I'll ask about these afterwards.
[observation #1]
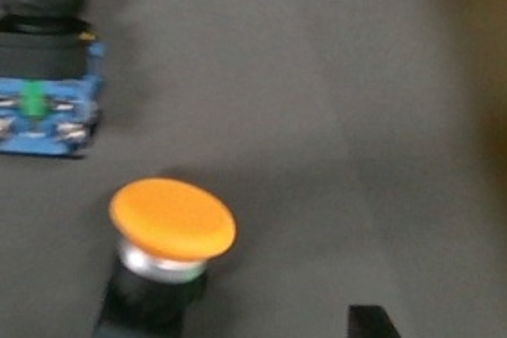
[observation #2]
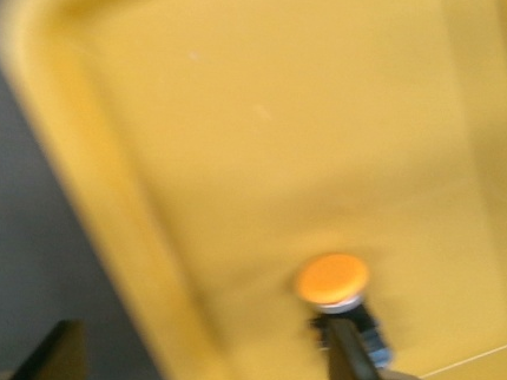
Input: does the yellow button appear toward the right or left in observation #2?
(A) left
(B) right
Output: (B)
